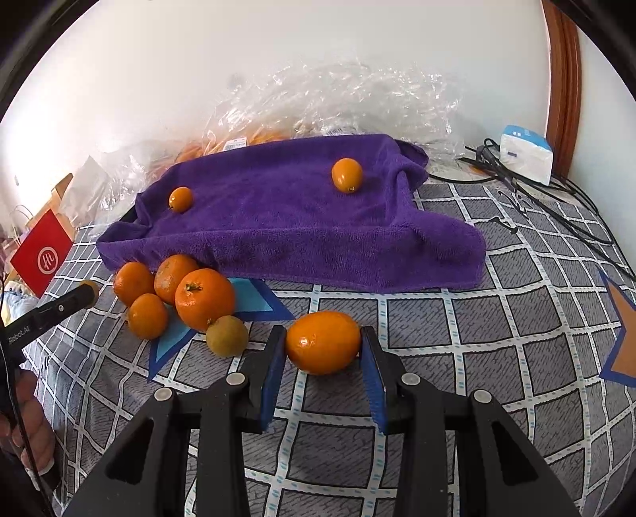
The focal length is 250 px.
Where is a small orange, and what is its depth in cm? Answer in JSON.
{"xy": [323, 340], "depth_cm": 10.2}
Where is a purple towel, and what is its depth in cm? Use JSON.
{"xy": [268, 212], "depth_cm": 22.6}
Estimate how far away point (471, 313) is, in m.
0.129
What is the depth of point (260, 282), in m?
0.171
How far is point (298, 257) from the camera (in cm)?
15.4
